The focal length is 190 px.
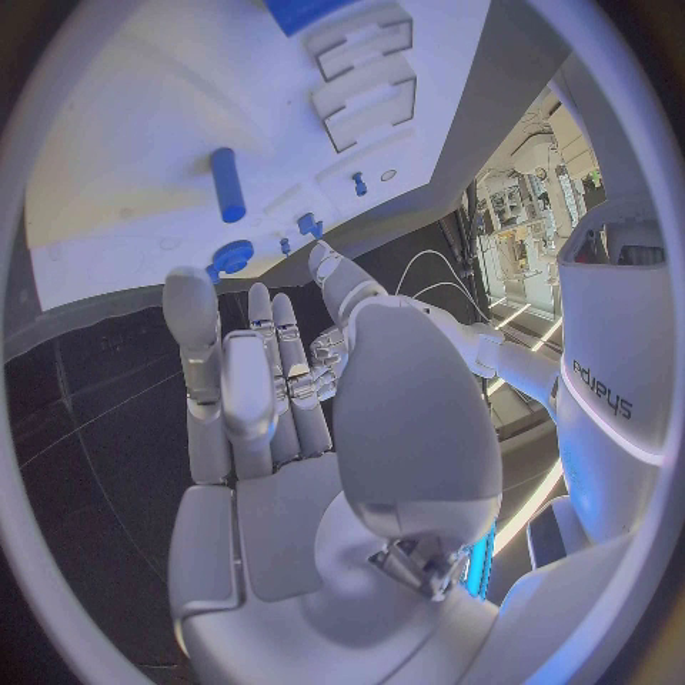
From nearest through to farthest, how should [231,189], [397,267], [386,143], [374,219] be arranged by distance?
[231,189] → [386,143] → [374,219] → [397,267]

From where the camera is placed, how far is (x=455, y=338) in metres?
0.41

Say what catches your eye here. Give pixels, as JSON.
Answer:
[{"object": "board", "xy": [129, 200]}]

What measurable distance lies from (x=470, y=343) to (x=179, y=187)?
0.57m

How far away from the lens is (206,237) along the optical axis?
7.18 inches

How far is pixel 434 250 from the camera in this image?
2.203 ft

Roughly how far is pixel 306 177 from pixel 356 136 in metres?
0.07

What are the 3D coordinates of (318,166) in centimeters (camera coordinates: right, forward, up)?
(-1.7, 16.3, 14.0)

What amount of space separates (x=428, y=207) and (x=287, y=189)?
41.9 cm

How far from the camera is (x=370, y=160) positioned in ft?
0.57

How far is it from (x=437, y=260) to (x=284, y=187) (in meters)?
0.70

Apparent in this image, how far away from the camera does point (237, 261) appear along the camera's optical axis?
0.24 m

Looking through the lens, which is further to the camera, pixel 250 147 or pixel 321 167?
pixel 321 167

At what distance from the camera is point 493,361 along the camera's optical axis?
42.5 centimetres

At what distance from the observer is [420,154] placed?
19.1 centimetres

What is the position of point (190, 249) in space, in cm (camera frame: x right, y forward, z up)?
(-17.4, 18.3, 8.9)

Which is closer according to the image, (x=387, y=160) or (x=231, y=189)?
(x=231, y=189)

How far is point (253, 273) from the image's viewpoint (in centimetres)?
38.6
